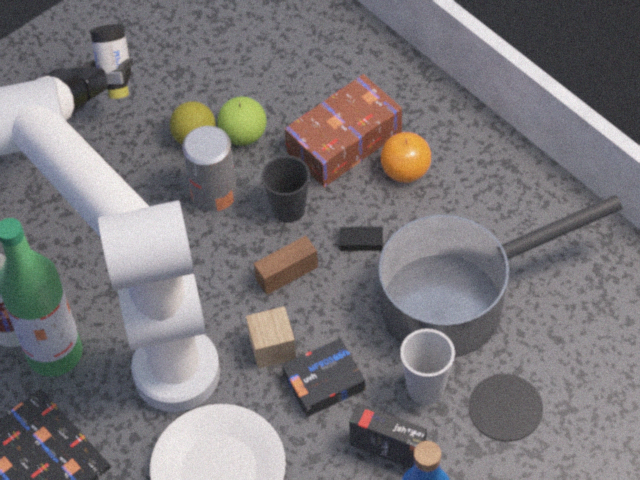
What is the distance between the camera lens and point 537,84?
215.1 centimetres

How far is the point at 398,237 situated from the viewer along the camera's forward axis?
2.075 meters

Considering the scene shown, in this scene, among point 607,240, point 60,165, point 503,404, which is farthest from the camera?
point 607,240

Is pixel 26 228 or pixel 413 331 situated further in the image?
pixel 26 228

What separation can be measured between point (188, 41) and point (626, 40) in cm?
134.6

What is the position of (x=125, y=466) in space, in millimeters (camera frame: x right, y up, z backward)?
(-250, -292, -1997)

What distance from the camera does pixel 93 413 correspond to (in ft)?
6.695

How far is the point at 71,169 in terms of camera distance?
1865mm

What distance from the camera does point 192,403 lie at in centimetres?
202.5

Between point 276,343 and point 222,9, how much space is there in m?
0.637

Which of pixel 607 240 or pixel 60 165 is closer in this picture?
pixel 60 165

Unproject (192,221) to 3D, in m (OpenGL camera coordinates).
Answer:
(-0.181, 0.026, -2.202)

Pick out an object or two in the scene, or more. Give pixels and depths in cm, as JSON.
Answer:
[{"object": "cup", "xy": [286, 187], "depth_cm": 220.1}, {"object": "ball", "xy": [189, 119], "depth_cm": 222.2}]

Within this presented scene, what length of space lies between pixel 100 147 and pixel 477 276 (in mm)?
589

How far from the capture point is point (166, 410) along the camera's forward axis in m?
2.032

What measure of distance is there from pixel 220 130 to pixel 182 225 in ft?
1.327

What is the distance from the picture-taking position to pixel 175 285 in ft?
6.019

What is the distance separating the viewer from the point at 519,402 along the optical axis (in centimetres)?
202.3
